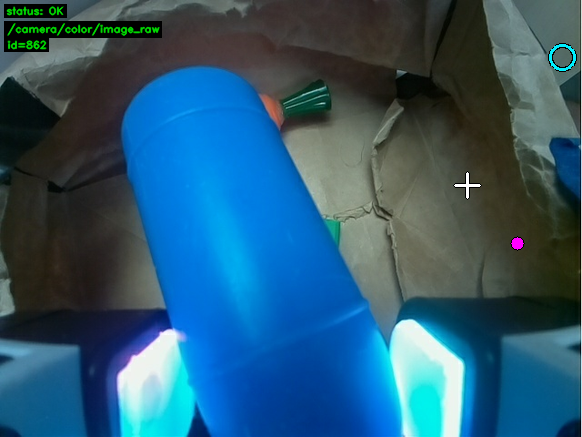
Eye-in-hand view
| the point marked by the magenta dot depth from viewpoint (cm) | 16.1 |
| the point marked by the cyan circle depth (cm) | 16.4 |
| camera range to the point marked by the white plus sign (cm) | 18.9 |
